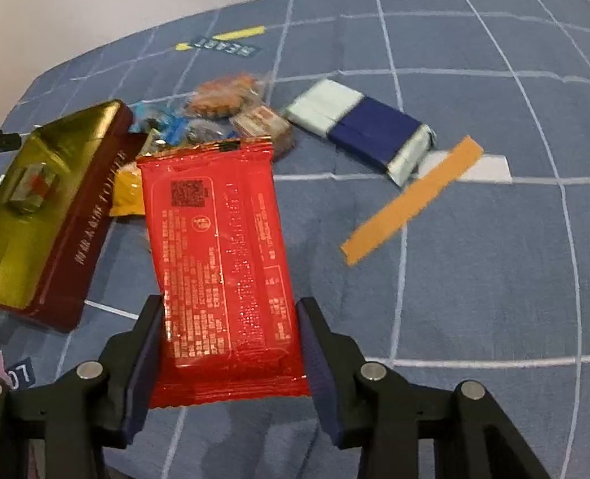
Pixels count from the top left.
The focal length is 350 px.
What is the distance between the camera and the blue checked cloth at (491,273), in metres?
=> About 0.190 m.
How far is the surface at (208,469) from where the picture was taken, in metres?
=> I'd say 0.169 m.
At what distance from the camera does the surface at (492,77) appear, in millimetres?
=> 263 mm, roughly.
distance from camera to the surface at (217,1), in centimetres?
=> It's 45.8 cm away.
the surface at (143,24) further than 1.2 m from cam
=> no
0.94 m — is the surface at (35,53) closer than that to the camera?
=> yes
